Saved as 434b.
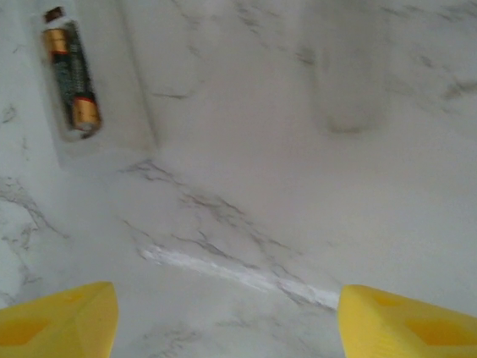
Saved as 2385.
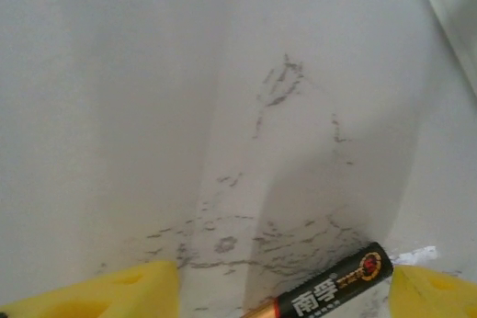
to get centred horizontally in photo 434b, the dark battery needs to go right.
